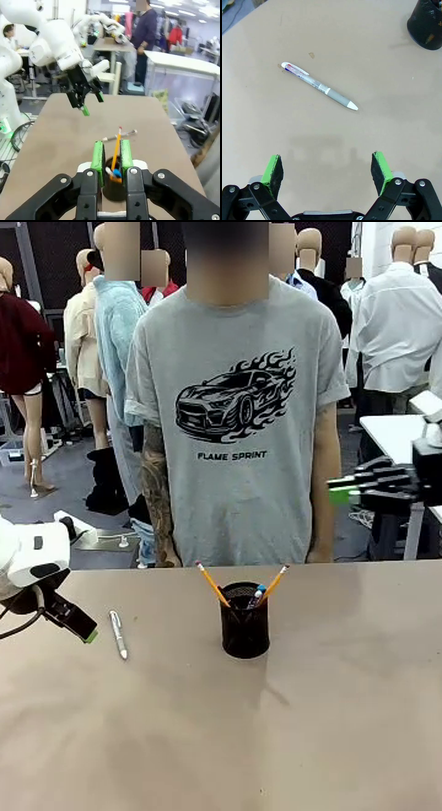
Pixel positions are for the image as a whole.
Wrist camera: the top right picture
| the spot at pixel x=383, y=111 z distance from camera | 24.3 centimeters. |
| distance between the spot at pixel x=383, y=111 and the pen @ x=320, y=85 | 10.3 centimeters. |
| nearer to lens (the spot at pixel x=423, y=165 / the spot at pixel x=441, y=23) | The spot at pixel x=441, y=23. |
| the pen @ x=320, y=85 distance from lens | 24.7 centimeters. |
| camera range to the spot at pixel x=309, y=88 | 25.6 centimeters. |
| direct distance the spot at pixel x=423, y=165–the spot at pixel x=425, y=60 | 17.4 centimeters. |
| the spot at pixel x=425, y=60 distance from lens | 24.7 centimeters. |
